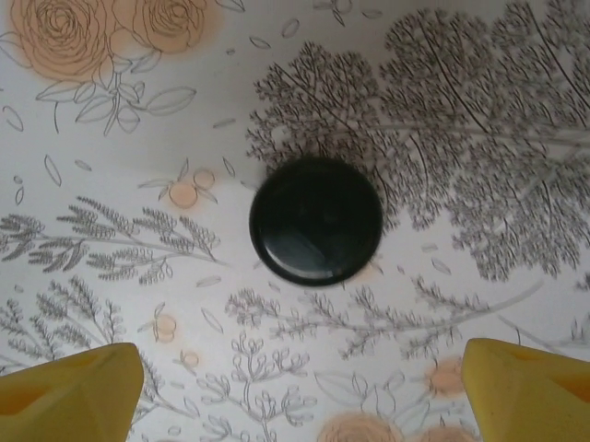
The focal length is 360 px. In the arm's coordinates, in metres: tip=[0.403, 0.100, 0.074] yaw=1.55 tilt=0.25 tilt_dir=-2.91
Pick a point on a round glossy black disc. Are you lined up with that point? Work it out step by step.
Round glossy black disc: pixel (315, 222)
Spot straight below the gripper: (308, 292)
Offset right in the picture: about 0.003 m
Offset up in the picture: about 0.027 m
Picture right, in the arm's axes = (cos(yaw), sin(yaw)) = (cos(1.55), sin(1.55)) = (0.021, 1.000)
Picture up, in the arm's axes = (-sin(yaw), cos(yaw)) = (-1.000, 0.021)
Move = offset right * picture right + offset up * picture up = 0.003 * (0.021, 1.000) + 0.027 * (-1.000, 0.021) = (-0.027, 0.004) m
Target = tip + move = (0.403, 0.100) + (-0.027, 0.004) = (0.376, 0.104) m
Distance to move = sqrt((-0.027)^2 + 0.004^2) = 0.027 m
Lined up (within 0.02 m)? 0.027 >= 0.02, so no
